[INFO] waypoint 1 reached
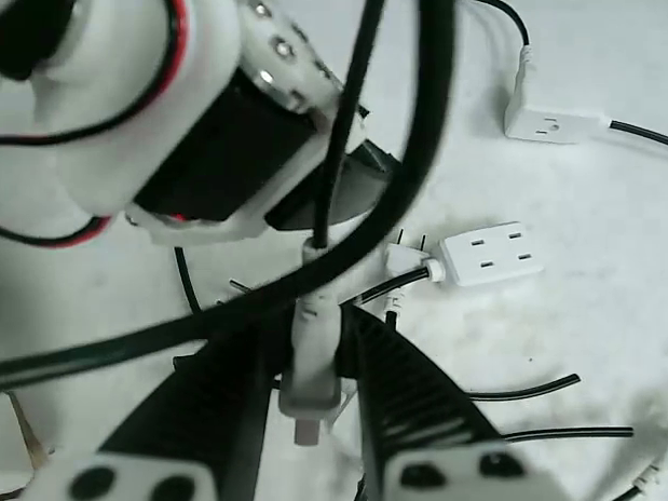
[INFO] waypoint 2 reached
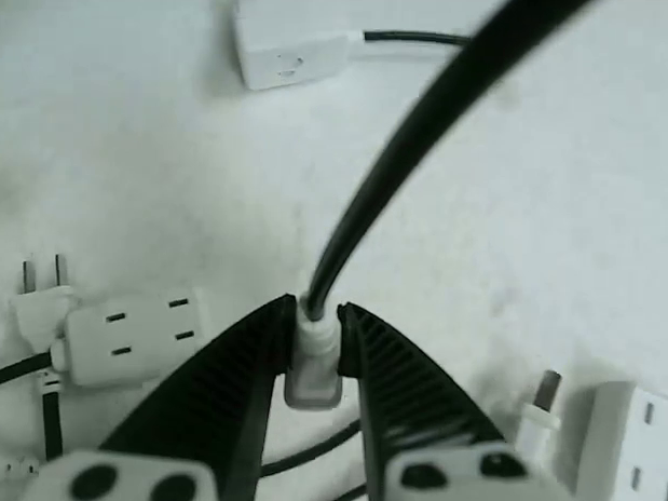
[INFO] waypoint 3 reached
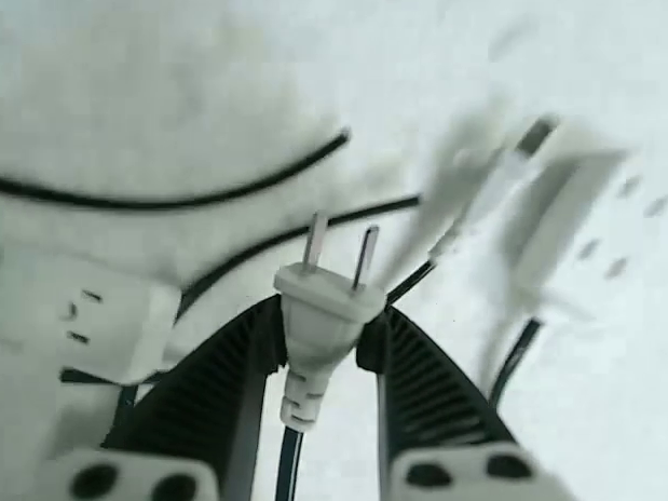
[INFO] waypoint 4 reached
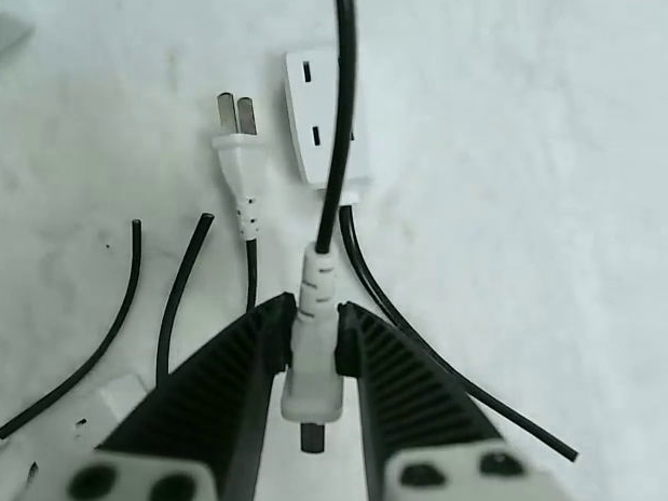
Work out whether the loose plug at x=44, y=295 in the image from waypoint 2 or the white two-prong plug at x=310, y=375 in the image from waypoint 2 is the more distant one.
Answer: The loose plug
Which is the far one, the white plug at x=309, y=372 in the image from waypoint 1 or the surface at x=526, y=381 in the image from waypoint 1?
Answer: The surface at x=526, y=381 in the image from waypoint 1
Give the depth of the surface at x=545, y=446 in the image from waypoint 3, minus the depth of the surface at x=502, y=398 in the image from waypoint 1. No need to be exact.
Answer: -5 centimetres
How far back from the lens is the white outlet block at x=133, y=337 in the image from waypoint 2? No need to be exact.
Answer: 19 centimetres
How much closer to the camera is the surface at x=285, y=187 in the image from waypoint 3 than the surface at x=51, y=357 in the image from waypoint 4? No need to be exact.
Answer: 6 centimetres
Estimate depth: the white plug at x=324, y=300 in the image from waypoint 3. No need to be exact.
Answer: 12 centimetres
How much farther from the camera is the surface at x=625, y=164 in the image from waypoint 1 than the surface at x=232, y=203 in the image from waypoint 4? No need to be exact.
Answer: 10 centimetres
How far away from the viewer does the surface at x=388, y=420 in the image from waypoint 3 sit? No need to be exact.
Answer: 9 centimetres
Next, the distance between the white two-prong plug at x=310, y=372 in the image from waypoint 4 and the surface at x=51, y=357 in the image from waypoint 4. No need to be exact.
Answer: 15 centimetres
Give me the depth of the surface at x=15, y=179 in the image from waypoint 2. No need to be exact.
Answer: 22 centimetres
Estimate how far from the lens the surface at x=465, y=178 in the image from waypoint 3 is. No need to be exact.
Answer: 17 centimetres
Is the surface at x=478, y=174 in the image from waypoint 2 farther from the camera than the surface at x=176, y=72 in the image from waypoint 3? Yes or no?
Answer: Yes
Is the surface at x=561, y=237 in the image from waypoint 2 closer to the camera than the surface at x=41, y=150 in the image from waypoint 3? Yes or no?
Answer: No
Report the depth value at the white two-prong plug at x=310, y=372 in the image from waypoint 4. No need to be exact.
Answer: 13 centimetres
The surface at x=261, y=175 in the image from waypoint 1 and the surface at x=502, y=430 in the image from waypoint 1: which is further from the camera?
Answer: The surface at x=502, y=430 in the image from waypoint 1
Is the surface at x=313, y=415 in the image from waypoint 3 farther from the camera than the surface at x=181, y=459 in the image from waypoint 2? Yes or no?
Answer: Yes
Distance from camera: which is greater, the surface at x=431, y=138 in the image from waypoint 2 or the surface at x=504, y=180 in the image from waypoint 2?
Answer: The surface at x=504, y=180 in the image from waypoint 2
